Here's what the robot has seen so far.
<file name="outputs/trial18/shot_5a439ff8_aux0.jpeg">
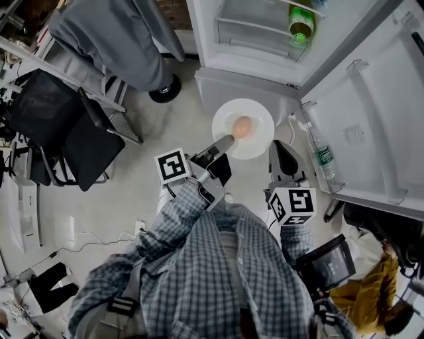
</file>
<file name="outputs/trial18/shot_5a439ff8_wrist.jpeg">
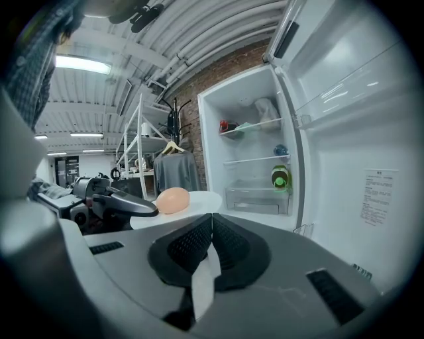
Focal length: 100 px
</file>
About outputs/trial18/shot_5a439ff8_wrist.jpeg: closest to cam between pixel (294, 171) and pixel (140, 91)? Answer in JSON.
{"estimate": "pixel (294, 171)"}
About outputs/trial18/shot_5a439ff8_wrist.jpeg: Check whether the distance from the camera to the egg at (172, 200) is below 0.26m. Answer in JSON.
{"estimate": true}
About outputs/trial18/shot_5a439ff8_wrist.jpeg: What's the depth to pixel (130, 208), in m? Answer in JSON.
{"estimate_m": 0.118}
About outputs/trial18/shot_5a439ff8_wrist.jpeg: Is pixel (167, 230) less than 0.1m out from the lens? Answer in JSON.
{"estimate": true}
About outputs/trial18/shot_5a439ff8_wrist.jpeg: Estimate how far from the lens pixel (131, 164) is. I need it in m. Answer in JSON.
{"estimate_m": 1.887}
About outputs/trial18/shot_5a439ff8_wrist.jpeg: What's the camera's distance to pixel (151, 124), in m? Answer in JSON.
{"estimate_m": 1.080}
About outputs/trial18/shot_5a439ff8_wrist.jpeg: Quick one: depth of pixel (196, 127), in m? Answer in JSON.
{"estimate_m": 1.334}
